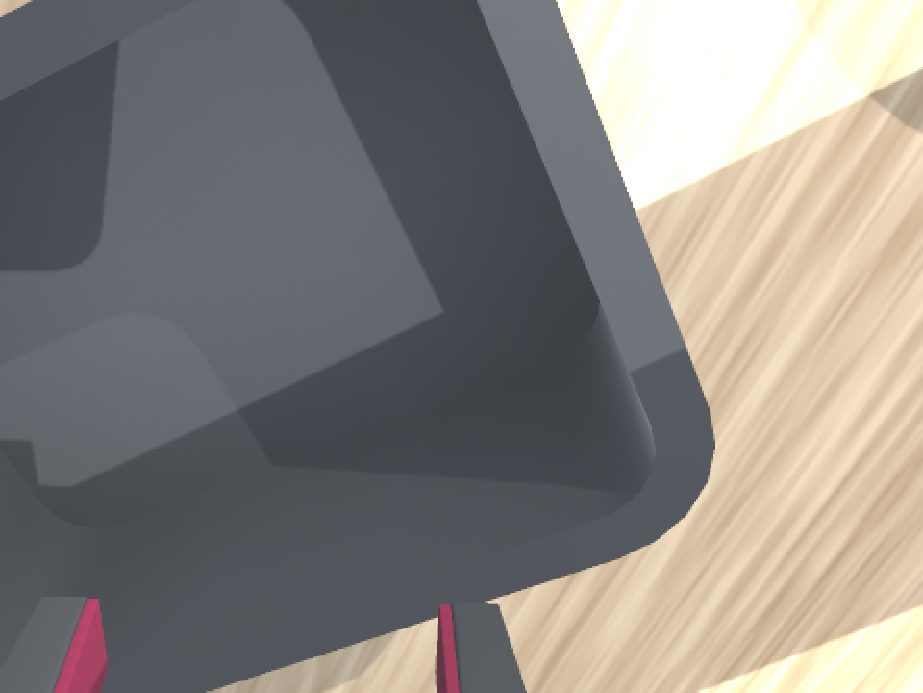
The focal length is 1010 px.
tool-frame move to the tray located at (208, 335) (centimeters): left 1, then up 1, then forward 6
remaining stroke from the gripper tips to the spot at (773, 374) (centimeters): 6
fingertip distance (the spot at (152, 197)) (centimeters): 7
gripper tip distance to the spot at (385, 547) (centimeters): 3
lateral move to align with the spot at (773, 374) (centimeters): right 8
